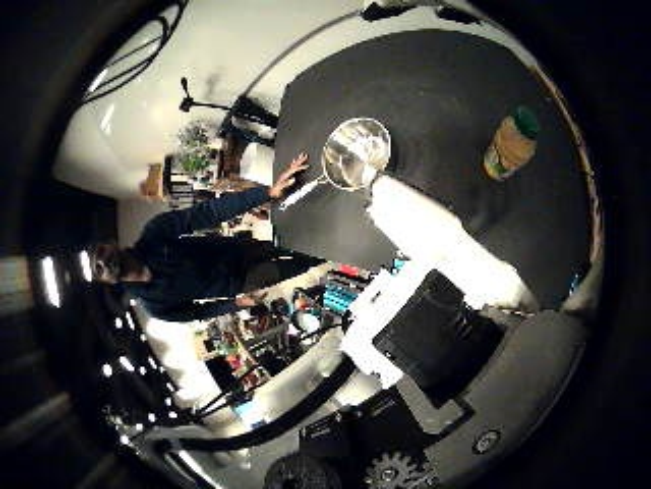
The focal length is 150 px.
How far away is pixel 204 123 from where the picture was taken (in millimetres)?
892

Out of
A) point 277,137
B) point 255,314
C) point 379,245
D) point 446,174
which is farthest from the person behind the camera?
point 255,314

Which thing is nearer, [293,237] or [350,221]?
[350,221]

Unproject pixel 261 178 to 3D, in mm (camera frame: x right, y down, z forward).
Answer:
(-493, -483, 1113)

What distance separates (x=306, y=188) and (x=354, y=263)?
256 mm

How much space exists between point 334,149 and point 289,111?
0.46m

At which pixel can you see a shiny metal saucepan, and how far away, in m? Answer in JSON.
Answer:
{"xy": [354, 151], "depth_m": 0.410}

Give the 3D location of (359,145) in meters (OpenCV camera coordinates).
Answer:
(0.095, -0.269, 0.398)

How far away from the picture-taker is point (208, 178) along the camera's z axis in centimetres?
130.8

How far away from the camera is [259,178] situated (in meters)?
1.10

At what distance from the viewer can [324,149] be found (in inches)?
15.59

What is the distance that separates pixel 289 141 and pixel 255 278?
2.315ft

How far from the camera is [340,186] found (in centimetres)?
37.7

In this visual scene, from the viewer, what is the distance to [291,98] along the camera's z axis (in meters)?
0.60

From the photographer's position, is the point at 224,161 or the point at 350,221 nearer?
the point at 350,221

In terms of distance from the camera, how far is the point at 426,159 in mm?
301

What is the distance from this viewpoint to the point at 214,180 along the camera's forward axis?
113.0 centimetres

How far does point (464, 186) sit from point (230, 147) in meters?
1.57
